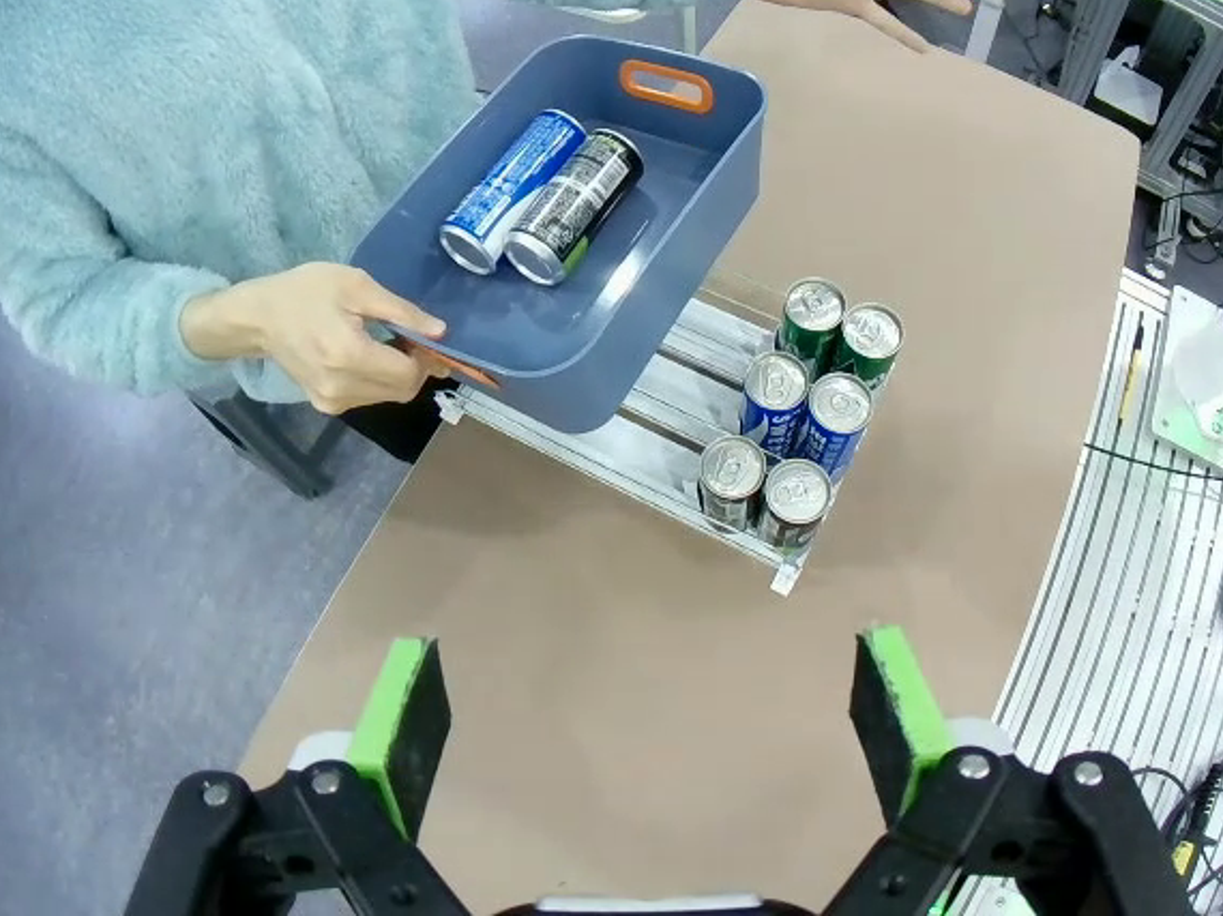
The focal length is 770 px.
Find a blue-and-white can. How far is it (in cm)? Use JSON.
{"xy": [842, 400], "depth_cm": 58.5}
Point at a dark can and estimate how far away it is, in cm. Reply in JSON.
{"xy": [550, 241], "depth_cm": 52.1}
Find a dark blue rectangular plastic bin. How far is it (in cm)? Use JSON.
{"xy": [683, 219], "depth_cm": 47.9}
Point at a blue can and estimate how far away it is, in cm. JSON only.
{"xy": [473, 234], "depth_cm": 53.1}
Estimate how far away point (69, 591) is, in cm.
160.9
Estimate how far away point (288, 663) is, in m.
1.53
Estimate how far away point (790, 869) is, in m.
0.57
